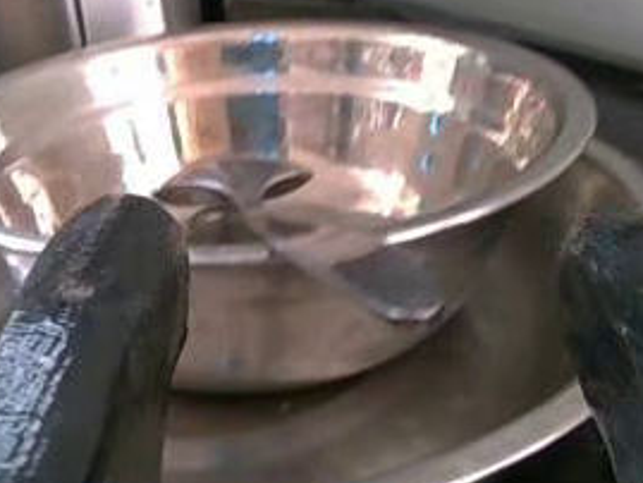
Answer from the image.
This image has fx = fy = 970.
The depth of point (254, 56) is 10.3 inches.
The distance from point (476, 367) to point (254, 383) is 1.9 inches.
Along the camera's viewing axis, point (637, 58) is 16.8 inches out.
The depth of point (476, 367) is 8.2 inches.
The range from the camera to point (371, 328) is 7.5 inches.
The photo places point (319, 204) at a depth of 9.5 inches.
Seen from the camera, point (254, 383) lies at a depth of 7.7 inches.
